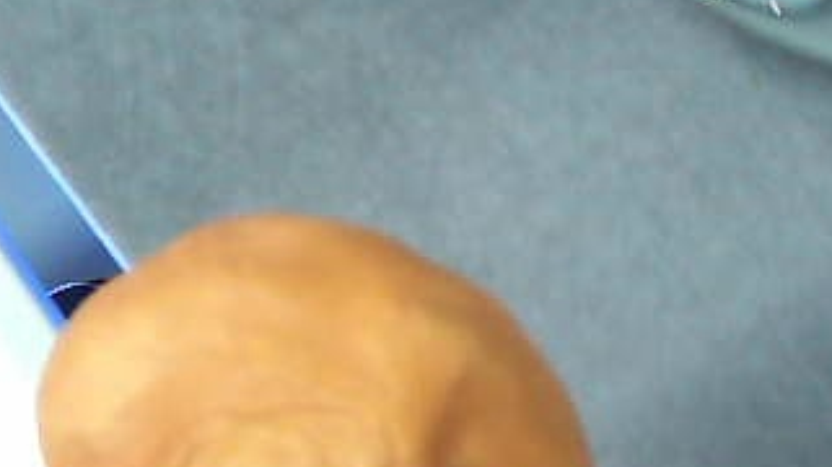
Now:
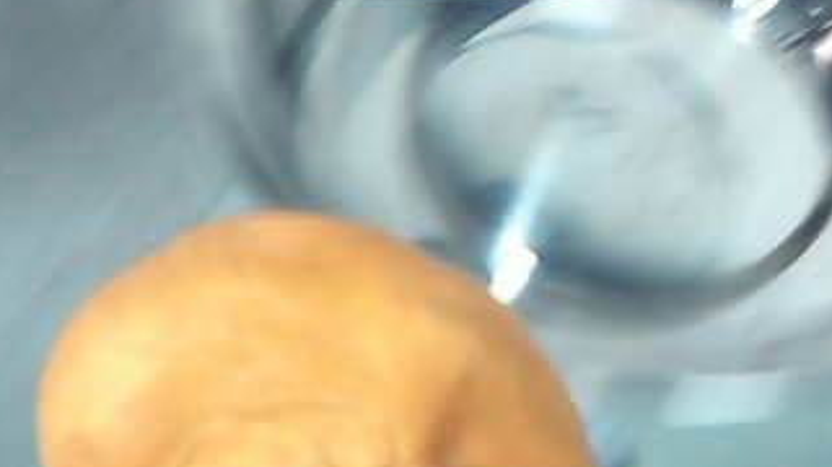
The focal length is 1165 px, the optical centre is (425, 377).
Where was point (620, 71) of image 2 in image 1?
out of view
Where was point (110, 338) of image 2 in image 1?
moved
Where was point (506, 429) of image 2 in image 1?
moved
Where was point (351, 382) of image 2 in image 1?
moved
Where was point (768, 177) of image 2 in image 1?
out of view
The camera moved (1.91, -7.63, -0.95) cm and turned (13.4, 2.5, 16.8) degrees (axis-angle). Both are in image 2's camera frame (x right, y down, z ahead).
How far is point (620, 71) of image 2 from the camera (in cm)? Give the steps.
In image 1: out of view, so can't triangulate
Depth by eye: about 36.9 cm
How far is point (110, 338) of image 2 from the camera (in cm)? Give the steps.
In image 1: it moved, so can't triangulate
Depth by eye: about 9.8 cm
